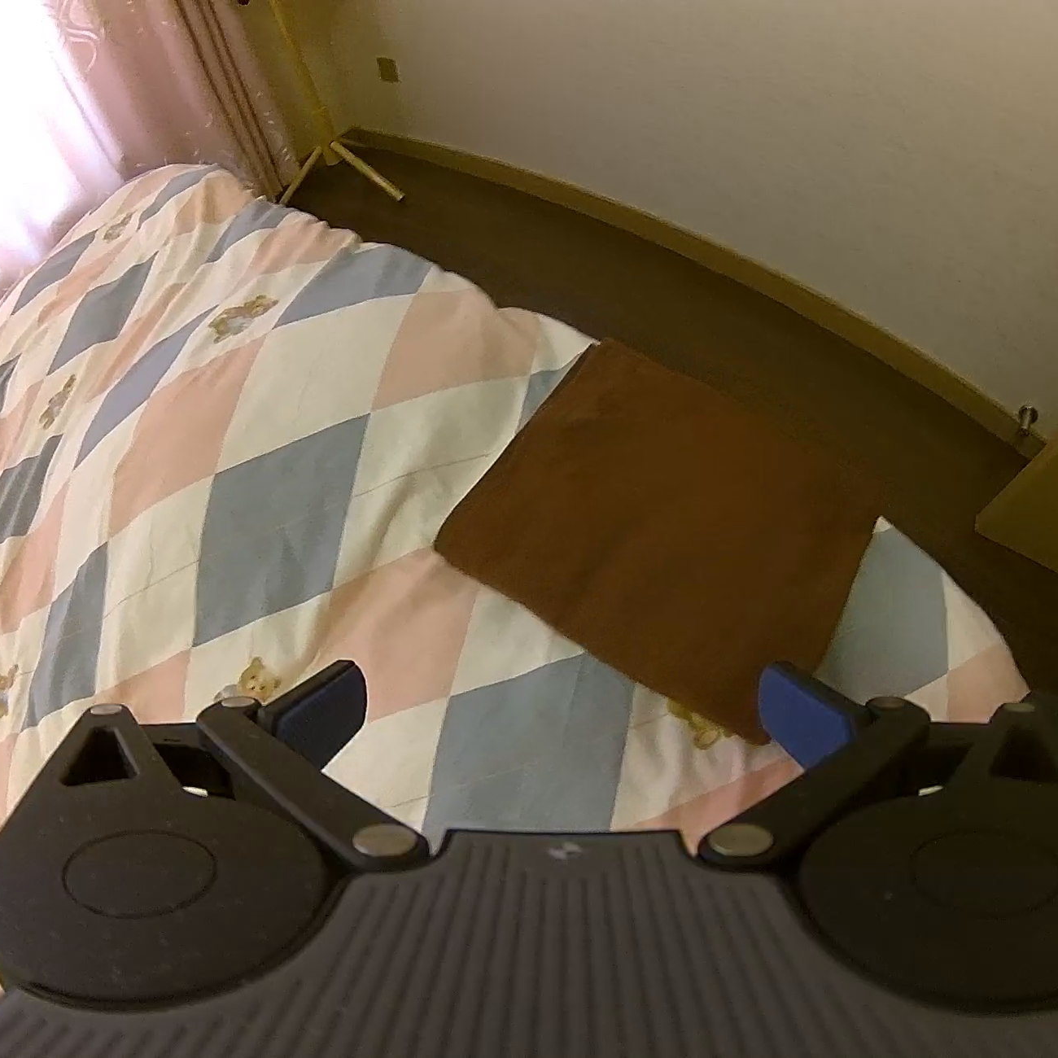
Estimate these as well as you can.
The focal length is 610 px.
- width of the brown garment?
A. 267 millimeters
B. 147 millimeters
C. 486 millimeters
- A. 267 millimeters
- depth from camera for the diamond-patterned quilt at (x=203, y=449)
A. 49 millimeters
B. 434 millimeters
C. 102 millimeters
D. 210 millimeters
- B. 434 millimeters
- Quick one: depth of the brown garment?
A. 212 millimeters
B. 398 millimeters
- B. 398 millimeters
